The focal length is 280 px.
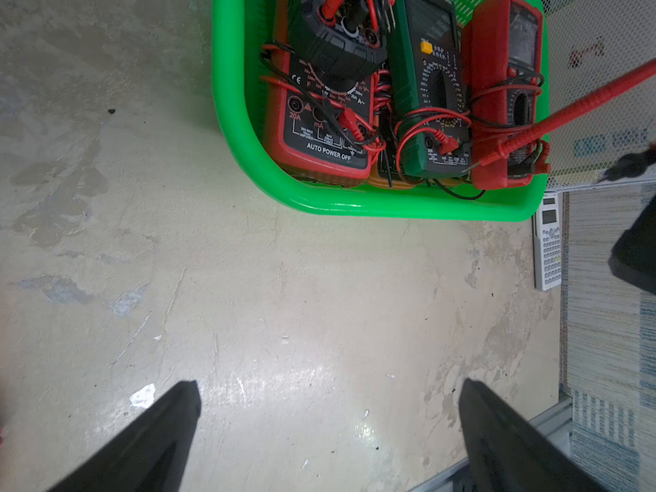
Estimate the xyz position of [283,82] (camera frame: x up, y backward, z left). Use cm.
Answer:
(10.0, -17.7, 2.9)

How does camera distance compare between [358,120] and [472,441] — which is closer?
[472,441]

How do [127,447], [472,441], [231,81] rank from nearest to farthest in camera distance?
[127,447] < [472,441] < [231,81]

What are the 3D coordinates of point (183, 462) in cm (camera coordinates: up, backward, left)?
(-6.3, -8.8, 4.5)

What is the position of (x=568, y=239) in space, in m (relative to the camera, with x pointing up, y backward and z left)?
(0.014, -0.607, -0.538)

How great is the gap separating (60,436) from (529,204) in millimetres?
451

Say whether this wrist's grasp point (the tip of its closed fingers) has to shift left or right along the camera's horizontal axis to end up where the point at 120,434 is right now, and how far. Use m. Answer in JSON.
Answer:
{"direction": "left", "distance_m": 0.053}

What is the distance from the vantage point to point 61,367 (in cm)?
18.7

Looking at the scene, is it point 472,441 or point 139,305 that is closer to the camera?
point 472,441

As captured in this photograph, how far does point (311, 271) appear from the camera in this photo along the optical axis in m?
0.28

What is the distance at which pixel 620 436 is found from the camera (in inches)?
21.00

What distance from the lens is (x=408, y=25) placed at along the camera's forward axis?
0.23 metres

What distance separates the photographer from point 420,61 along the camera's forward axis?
9.07 inches

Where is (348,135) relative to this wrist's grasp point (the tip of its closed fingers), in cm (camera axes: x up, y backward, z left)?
(12.3, -9.9, -1.4)

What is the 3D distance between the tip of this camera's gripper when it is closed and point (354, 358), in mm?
224

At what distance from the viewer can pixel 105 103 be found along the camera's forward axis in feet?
0.64

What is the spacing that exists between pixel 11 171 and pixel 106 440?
18.0cm

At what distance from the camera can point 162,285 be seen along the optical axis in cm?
21.4

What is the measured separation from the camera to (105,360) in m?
0.20

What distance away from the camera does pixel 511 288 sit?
472 millimetres

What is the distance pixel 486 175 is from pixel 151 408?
0.31m

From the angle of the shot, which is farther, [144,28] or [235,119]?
[144,28]

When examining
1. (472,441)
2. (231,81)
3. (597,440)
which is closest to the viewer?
(472,441)

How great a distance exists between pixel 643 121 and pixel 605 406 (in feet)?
1.67

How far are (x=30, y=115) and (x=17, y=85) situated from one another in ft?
0.06

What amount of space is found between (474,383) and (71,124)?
268 millimetres

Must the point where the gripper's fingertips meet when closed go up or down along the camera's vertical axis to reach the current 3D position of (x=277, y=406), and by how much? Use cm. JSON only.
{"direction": "down", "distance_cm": 9.4}
